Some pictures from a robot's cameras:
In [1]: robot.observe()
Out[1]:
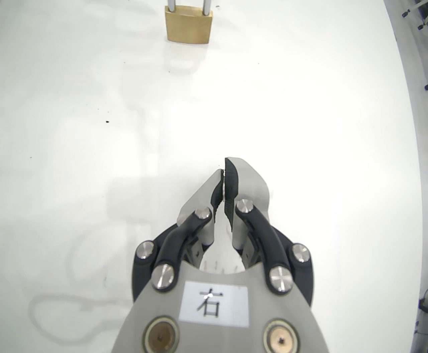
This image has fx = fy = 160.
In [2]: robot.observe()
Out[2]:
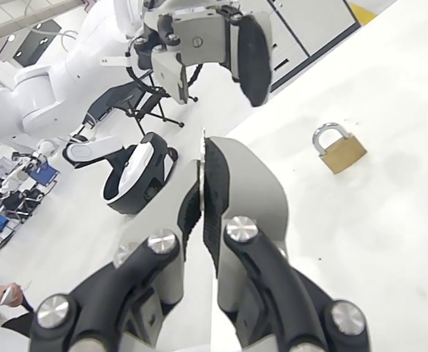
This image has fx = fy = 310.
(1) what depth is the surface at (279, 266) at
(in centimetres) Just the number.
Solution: 7.8
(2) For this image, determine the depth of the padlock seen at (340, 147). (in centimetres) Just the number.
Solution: 35.0
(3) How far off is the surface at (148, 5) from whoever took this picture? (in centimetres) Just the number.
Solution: 27.6
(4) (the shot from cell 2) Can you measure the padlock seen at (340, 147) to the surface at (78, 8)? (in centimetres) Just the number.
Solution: 690.4
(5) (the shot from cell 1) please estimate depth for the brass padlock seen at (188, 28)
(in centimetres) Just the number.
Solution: 15.3
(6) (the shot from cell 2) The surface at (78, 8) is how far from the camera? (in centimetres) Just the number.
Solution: 565.7
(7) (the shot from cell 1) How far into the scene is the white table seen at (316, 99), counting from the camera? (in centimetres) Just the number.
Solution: 19.5
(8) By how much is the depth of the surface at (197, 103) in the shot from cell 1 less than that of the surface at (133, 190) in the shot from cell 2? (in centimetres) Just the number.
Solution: 232.0
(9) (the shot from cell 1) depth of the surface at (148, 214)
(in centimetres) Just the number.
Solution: 13.9
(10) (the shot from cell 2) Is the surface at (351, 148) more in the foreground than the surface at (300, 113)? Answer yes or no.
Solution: Yes
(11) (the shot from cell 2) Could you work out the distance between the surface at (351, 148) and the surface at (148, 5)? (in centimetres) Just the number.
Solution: 26.7
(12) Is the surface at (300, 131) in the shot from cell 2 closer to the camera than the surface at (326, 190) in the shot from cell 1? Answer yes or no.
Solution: No
